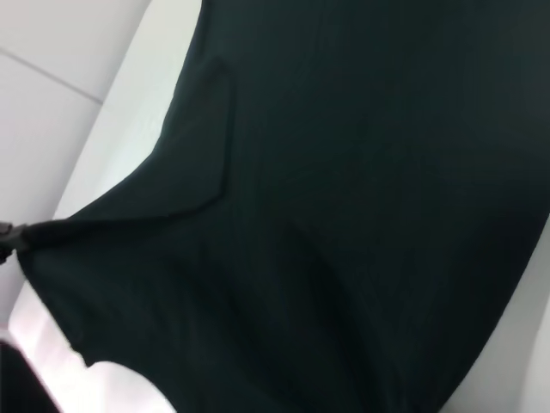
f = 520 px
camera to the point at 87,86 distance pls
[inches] 34.9
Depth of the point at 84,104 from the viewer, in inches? 34.9
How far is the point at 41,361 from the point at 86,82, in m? 0.458
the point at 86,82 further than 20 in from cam Yes.
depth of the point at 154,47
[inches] 30.1
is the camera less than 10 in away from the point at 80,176 No.
